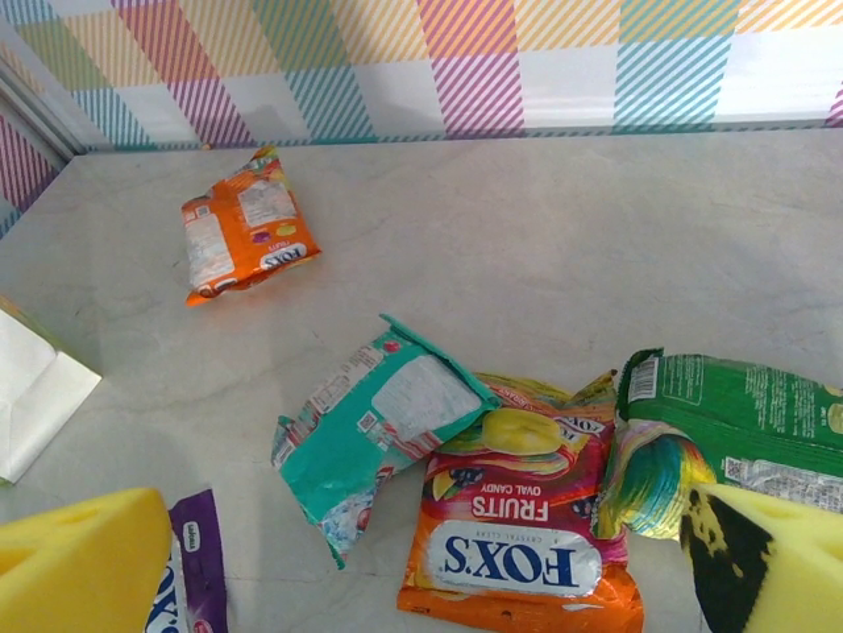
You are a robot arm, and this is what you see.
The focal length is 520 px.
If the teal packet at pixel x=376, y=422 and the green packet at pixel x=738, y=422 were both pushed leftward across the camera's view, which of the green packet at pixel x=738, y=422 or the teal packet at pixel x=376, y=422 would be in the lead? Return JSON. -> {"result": "the teal packet"}
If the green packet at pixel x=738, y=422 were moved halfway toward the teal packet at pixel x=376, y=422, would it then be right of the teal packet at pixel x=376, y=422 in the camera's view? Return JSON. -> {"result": "yes"}
